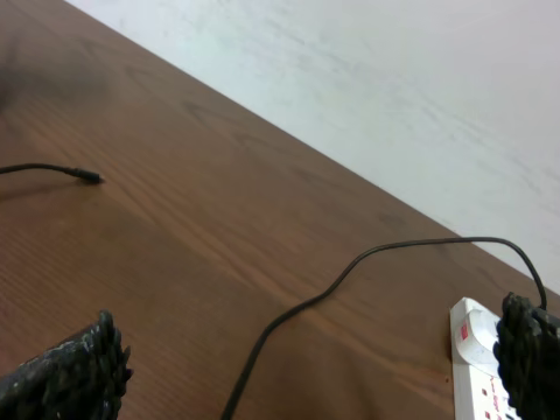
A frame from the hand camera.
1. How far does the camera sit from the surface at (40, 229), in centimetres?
Depth: 29.9 cm.
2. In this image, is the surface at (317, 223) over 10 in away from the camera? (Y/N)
Y.
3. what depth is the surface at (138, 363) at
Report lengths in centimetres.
It's 24.7 cm away.
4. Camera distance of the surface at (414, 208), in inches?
Estimated at 23.8 in.
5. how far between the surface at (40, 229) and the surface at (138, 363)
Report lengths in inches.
That's roughly 5.3 in.
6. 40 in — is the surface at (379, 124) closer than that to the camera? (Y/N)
Y.
